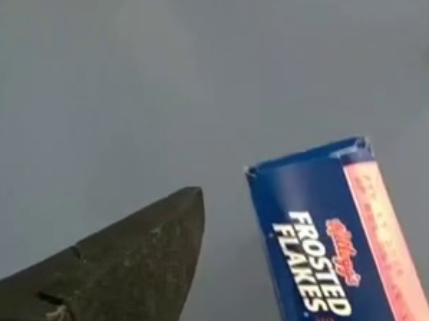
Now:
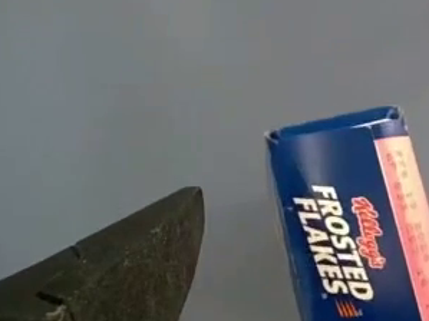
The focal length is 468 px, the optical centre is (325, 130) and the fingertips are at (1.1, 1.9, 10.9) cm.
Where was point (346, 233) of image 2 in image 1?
[323, 254]
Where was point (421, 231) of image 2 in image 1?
[392, 248]
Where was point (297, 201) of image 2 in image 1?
[276, 227]
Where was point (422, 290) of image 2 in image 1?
[397, 303]
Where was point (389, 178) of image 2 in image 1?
[359, 201]
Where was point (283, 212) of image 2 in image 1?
[265, 240]
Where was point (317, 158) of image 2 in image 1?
[292, 187]
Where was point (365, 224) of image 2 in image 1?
[339, 244]
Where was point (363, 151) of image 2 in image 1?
[333, 177]
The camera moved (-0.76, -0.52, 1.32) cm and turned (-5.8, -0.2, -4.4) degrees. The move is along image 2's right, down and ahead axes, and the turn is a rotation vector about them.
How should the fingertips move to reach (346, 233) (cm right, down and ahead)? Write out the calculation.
Same point in image 1: (323, 254)
Lens distortion: small
Without the rotation = (323, 254) rotated by (5.8, 0.2, 4.4) degrees = (317, 204)
Parallax in x = 317 − 346 = -29 px
Pixels from centre = 317 − 325 = -8 px
Depth = (focal length × move right − pixels from centre × move ahead) ÷ parallax = (468 × (-0.76) − (-8) × 1.32) ÷ (-29) = (-355.68 − (-10.56)) ÷ (-29) = -345.12 ÷ (-29) = 11.9 cm
Right of the camera = (x − centre x) × depth ÷ focal length = (346 − 325) × 11.9 ÷ 468 = 0.5 cm
Down from the camera = (y − centre y) × depth ÷ focal length = (233 − 130) × 11.9 ÷ 468 = 2.6 cm
Offset = (right, down, depth) − fingertips = (0.5, 2.6, 11.9) − (1.1, 1.9, 10.9) = (-0.6, 0.7, 1.0) cm
Between the fingers? maybe
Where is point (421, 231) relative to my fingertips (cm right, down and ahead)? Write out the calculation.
Same point in image 1: (392, 248)
Lens distortion: small
Without the rotation = (392, 248) rotated by (5.8, 0.2, 4.4) degrees = (385, 204)
Parallax in x = 385 − 421 = -36 px
Pixels from centre = 385 − 325 = 60 px
Depth = (focal length × move right − pixels from centre × move ahead) ÷ parallax = (468 × (-0.76) − 60 × 1.32) ÷ (-36) = (-355.68 − 79.2) ÷ (-36) = -434.88 ÷ (-36) = 12.1 cm
Right of the camera = (x − centre x) × depth ÷ focal length = (421 − 325) × 12.1 ÷ 468 = 2.5 cm
Down from the camera = (y − centre y) × depth ÷ focal length = (231 − 130) × 12.1 ÷ 468 = 2.6 cm
Offset = (right, down, depth) − fingertips = (2.5, 2.6, 12.1) − (1.1, 1.9, 10.9) = (1.4, 0.7, 1.2) cm
Between the fingers? maybe
